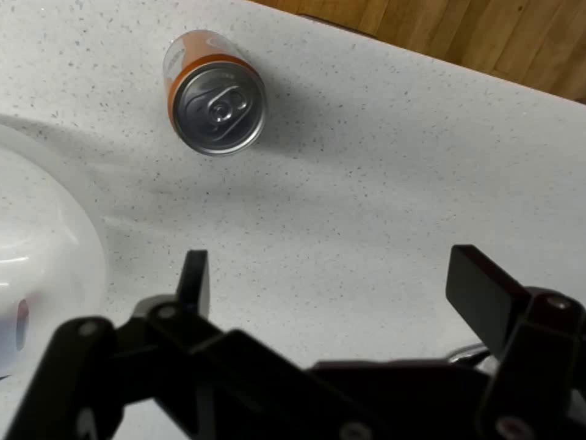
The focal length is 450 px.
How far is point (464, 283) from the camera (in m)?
0.150
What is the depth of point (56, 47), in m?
0.307
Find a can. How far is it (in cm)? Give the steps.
Position in the image: (215, 89)
Edges: (166, 97), (263, 86)
Size in the image = sqrt((263 - 166)^2 + (97 - 86)^2) = 98 px
Real size: about 5.2 cm
Distance = focal length * real size / size in the image = 450 * 5.2 / 98 = 23.9 cm
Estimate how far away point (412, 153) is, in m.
0.393
